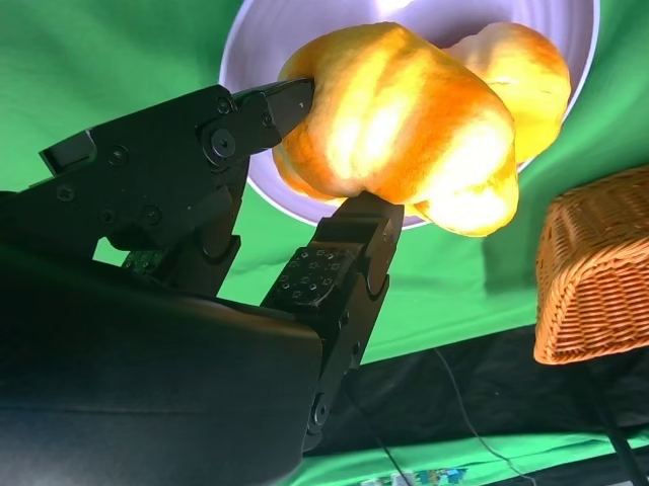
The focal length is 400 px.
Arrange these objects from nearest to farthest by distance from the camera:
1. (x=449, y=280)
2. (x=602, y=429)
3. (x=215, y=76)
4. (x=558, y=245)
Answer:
1. (x=215, y=76)
2. (x=558, y=245)
3. (x=449, y=280)
4. (x=602, y=429)

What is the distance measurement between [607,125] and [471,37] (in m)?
0.14

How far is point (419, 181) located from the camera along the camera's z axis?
0.15 meters

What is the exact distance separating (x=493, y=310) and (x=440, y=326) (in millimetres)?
62

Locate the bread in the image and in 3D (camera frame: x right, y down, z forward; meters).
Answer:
(405, 127), at (0.028, -0.043, 0.147)

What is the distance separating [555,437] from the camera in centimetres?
70.4

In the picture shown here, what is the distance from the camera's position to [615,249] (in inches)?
9.61

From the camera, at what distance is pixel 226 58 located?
180 millimetres

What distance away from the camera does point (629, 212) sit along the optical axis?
271 millimetres

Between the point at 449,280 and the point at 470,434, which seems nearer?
the point at 449,280

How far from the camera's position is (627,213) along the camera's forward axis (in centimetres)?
27.1

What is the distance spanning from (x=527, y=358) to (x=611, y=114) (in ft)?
2.13

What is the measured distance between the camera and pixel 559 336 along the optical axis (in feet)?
1.24

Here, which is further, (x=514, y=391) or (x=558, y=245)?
(x=514, y=391)

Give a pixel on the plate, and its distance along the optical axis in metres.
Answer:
[254, 46], 0.186 metres

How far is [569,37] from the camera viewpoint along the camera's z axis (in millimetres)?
196

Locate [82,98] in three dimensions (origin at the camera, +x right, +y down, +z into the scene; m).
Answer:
(-0.126, -0.073, 0.199)

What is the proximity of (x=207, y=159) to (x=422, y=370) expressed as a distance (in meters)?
0.80

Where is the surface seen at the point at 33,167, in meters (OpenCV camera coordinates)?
(-0.169, -0.043, 0.223)
